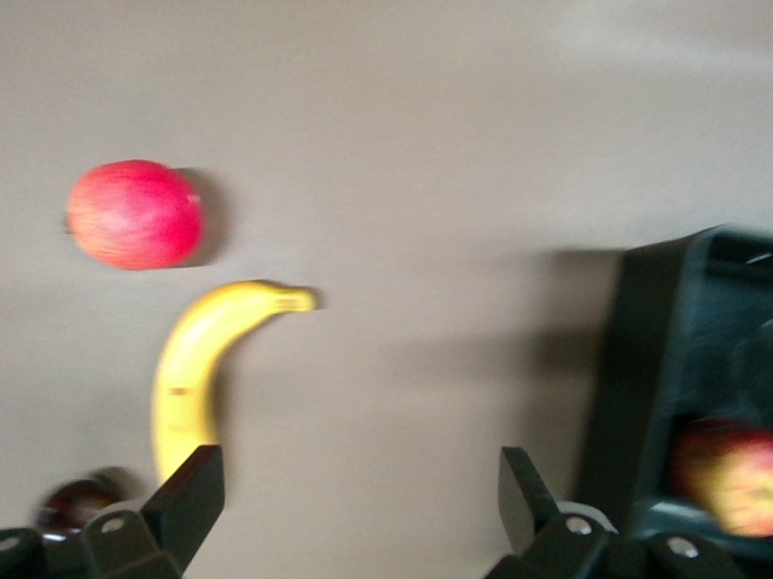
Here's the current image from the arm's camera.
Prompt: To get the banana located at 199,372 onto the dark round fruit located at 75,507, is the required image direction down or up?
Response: down

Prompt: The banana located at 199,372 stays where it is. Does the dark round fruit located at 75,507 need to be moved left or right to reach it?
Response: right

